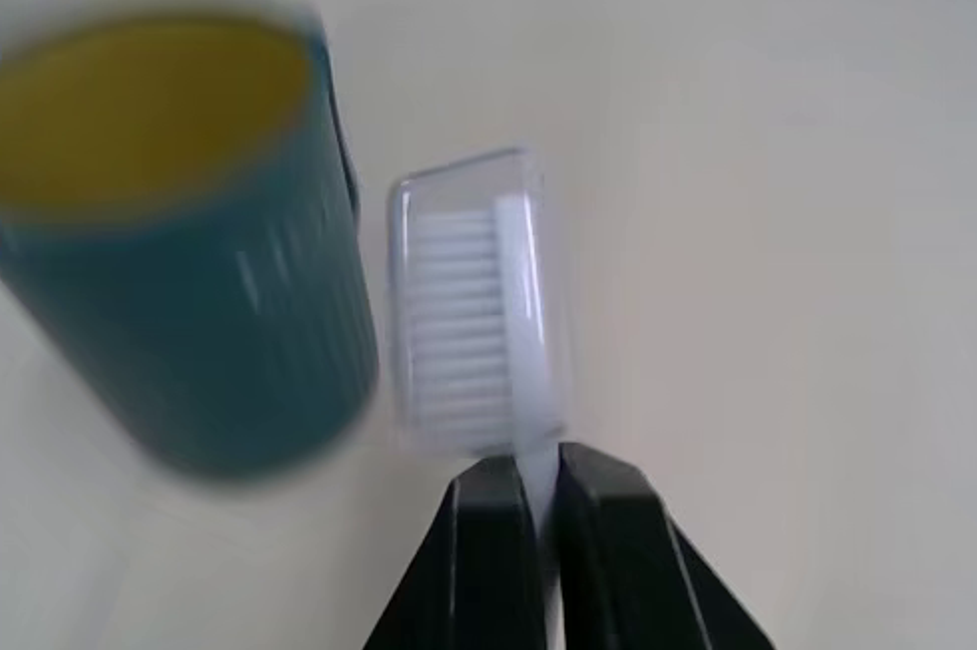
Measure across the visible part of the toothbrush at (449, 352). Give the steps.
Physical size: about 2.0 cm
Opposite edges: (395, 359), (549, 341)
Size in pixels = sqrt((549 - 395)^2 + (359 - 341)^2) = 155 px
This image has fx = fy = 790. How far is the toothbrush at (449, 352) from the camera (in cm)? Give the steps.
Depth = focal length * physical size / size in pixels = 790 * 2.0 / 155 = 10.2 cm
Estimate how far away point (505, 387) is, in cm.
9.9
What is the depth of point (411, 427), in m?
0.099
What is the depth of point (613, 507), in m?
0.077
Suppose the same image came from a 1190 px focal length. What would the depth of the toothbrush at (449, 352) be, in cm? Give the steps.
Depth = focal length * physical size / size in pixels = 1190 * 2.0 / 155 = 15.4 cm
